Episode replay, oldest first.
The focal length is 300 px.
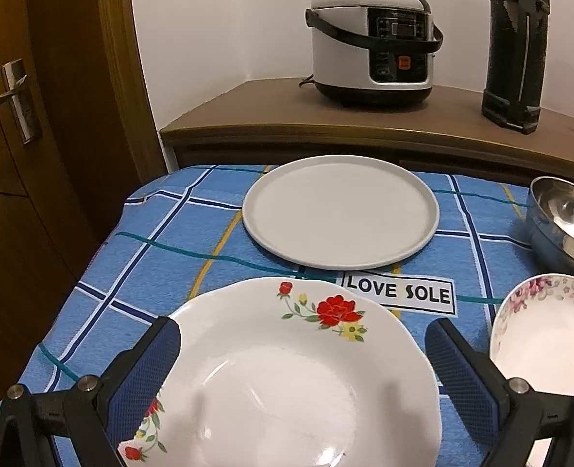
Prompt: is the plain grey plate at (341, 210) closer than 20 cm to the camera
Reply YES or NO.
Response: NO

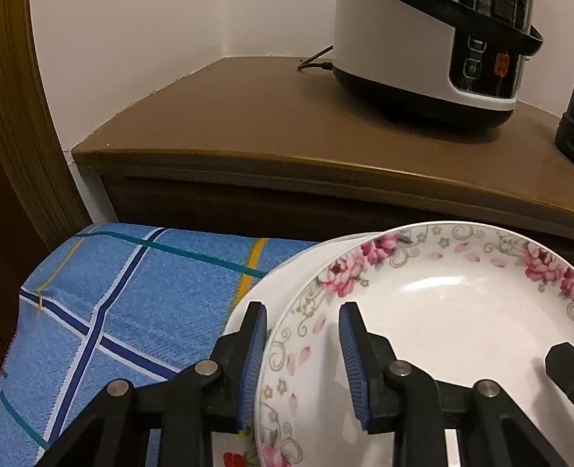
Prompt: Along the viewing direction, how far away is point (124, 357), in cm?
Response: 13.6 cm

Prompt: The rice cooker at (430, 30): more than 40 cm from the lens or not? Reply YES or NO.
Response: NO

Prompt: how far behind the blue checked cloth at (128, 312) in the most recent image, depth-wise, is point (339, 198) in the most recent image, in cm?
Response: 6.1 cm

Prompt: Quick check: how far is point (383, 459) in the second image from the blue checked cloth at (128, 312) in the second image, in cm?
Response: 15.4 cm

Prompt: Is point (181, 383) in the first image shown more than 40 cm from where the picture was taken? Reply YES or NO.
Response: NO

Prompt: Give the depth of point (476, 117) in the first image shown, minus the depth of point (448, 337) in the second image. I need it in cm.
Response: 28.6 cm

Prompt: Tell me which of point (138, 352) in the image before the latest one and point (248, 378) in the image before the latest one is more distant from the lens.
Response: point (248, 378) in the image before the latest one

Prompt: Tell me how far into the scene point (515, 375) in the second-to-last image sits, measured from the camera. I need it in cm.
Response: 13.6 cm

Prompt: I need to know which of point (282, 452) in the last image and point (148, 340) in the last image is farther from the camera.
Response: point (148, 340) in the last image

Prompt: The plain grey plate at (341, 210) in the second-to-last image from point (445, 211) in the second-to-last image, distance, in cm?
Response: 11.3 cm

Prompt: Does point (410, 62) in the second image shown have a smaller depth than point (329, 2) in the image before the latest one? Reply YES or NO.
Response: YES

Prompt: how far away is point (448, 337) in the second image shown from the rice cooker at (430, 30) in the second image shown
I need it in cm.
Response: 21.4 cm

